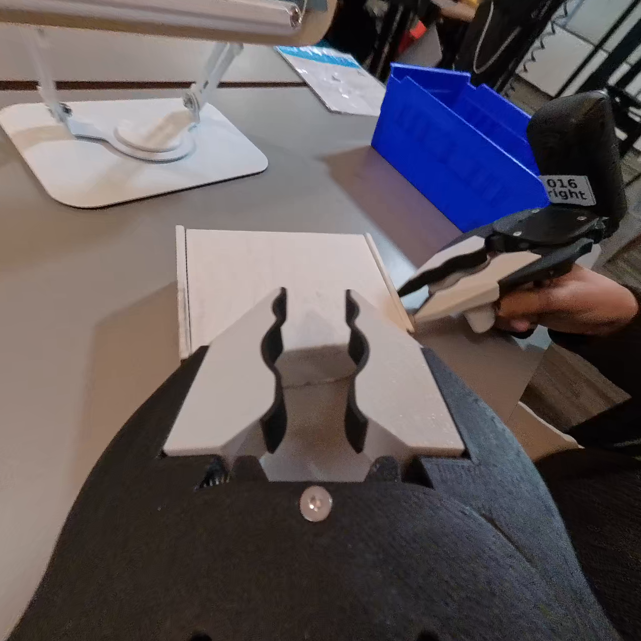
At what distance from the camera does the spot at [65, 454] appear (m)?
0.151 metres
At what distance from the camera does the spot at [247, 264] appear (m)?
0.187 metres
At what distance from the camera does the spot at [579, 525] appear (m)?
0.223 metres
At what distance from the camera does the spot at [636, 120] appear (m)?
1.502 metres
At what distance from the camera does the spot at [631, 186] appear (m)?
3.138 metres
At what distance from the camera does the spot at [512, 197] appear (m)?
0.324 metres
